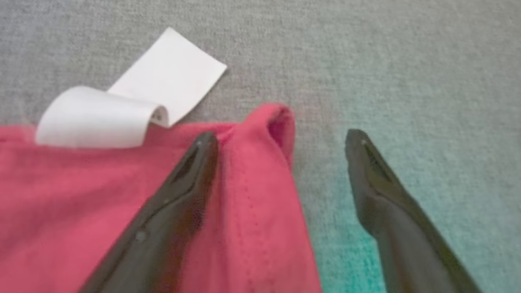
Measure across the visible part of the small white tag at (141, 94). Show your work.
Physical size: about 5.4 cm
Edges: (57, 145), (207, 54)
Size in the image = sqrt((207 - 57)^2 + (145 - 54)^2) = 175 px
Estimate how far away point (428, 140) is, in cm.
12.4
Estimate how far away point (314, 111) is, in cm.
11.7
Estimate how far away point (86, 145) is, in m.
0.085
